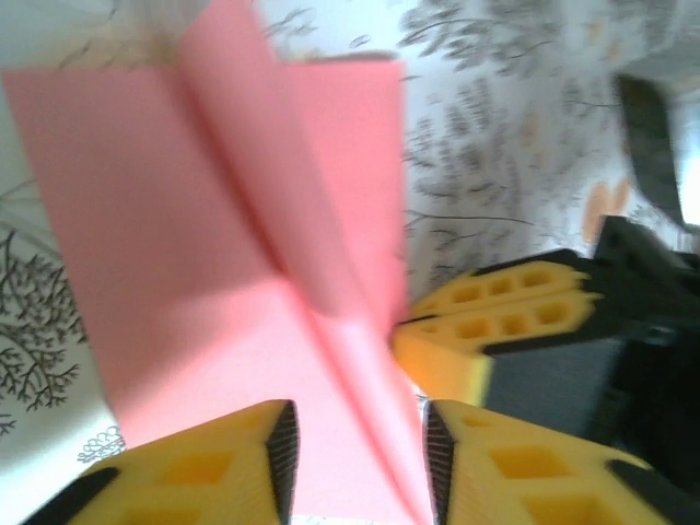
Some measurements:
How far forward is the paper plane @ (x=219, y=220), measured from the fingertips along where the gripper points?
1.1 inches.
How far left/right must the TCP travel to sit in line with the paper plane @ (x=219, y=220)?
Left 1.4 inches.
